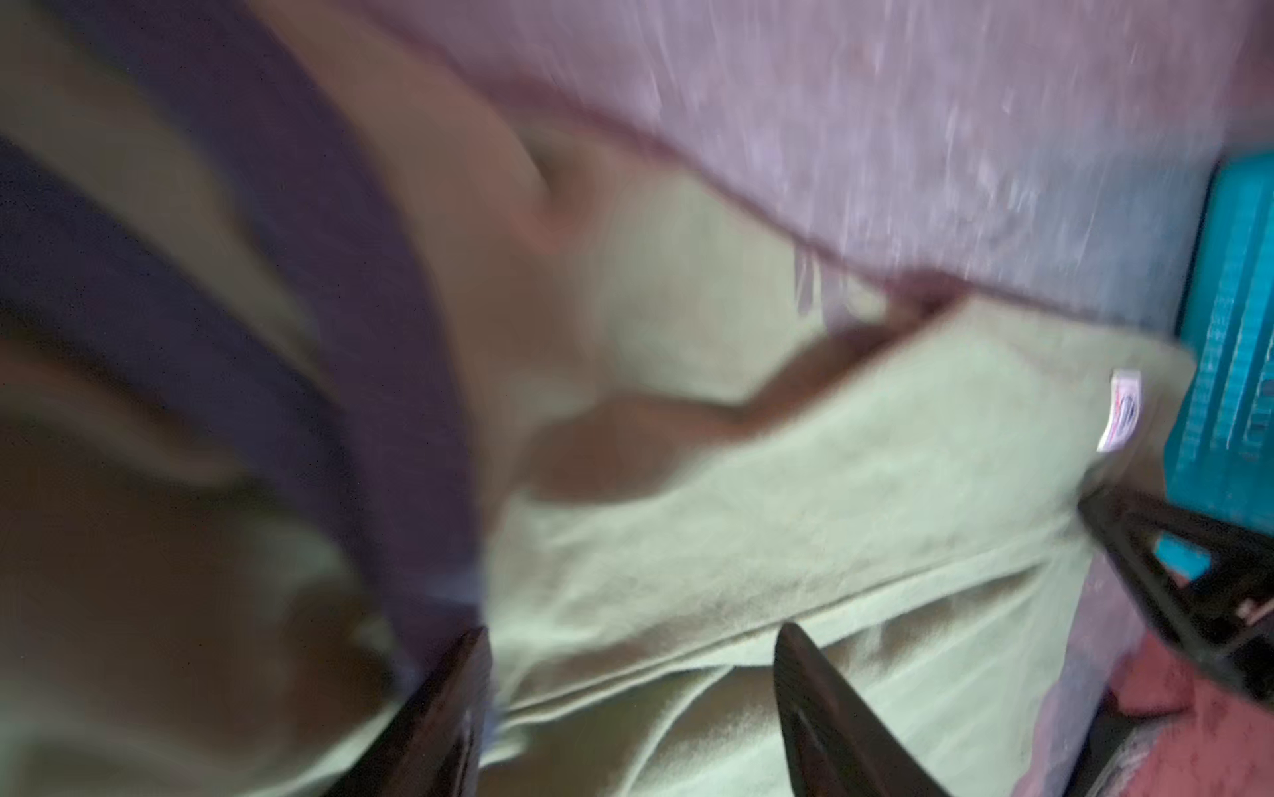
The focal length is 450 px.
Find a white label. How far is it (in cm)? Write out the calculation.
Position in the image: (1125, 383)
Opposite edges: (1114, 450), (1131, 370)
Span in the image = √((1131 - 1114)² + (450 - 370)²) = 82 px
Actual span ≈ 4.8 cm
Depth = focal length × actual span / span in the image = 450 × 4.8 / 82 = 26.3 cm
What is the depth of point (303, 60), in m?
0.078
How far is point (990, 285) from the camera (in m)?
0.194
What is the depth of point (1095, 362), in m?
0.247
